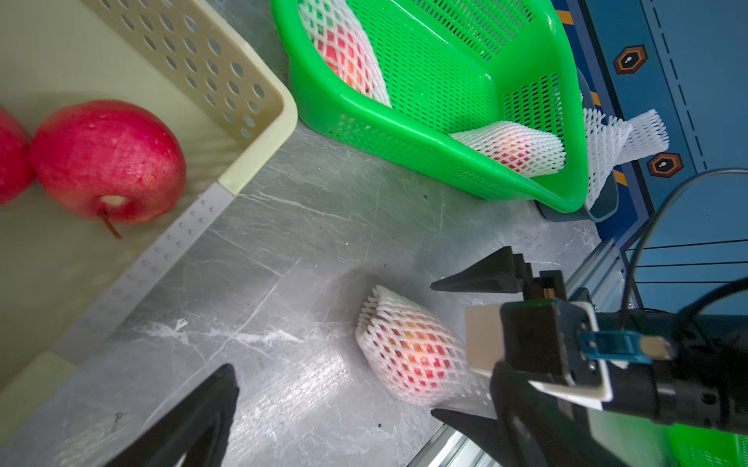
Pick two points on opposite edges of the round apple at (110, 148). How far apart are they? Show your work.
Physical size ~ 5.9 cm
Edges: (98, 217), (119, 101)
Size in pixels = sqrt((119 - 98)**2 + (217 - 101)**2) = 118 px
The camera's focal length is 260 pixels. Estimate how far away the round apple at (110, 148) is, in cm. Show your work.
Distance = focal length * physical size / size in pixels = 260 * 5.9 / 118 = 13.0 cm
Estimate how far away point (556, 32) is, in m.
0.347
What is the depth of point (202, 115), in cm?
19.7
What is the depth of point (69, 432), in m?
0.142
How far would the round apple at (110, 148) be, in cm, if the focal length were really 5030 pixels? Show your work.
Distance = focal length * physical size / size in pixels = 5030 * 5.9 / 118 = 251.5 cm
